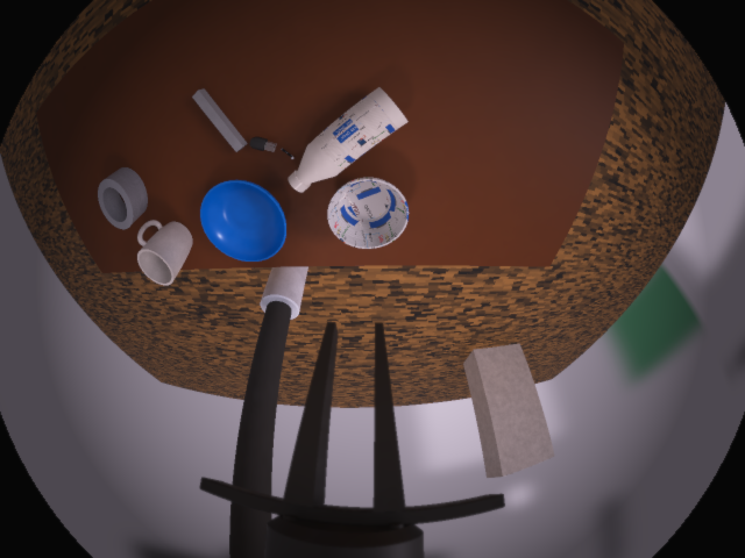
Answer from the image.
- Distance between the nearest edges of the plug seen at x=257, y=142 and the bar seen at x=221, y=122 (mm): 8 mm
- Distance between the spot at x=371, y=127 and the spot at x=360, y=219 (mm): 163 mm
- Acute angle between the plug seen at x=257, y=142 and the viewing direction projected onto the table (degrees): 63°
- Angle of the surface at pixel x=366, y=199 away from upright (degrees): 90°
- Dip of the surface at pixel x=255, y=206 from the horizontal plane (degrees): 0°
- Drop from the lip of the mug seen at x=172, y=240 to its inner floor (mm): 86 mm
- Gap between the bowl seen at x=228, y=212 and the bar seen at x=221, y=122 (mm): 40 mm
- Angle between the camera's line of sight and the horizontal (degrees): 45°
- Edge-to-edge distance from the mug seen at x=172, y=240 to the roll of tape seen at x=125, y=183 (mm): 30 mm
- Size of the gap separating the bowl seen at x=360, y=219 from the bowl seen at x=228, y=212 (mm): 67 mm
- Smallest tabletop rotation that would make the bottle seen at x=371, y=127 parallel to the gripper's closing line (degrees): 38°
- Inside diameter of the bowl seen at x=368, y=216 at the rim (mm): 106 mm
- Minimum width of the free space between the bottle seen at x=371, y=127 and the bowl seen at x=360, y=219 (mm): 16 mm
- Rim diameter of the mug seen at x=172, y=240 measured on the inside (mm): 77 mm
